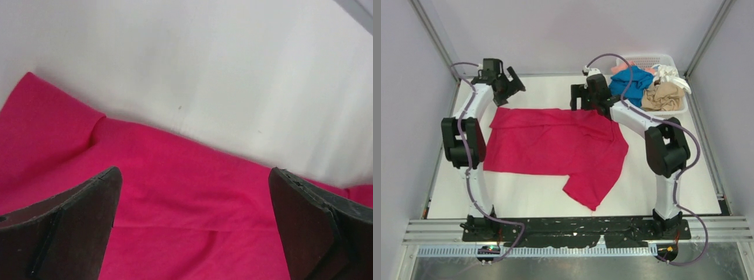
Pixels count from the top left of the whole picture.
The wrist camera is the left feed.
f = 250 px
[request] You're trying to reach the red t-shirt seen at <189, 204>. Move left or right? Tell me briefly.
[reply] Hmm, left.
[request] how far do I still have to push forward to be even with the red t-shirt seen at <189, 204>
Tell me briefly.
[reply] Looks like 4.1 cm.
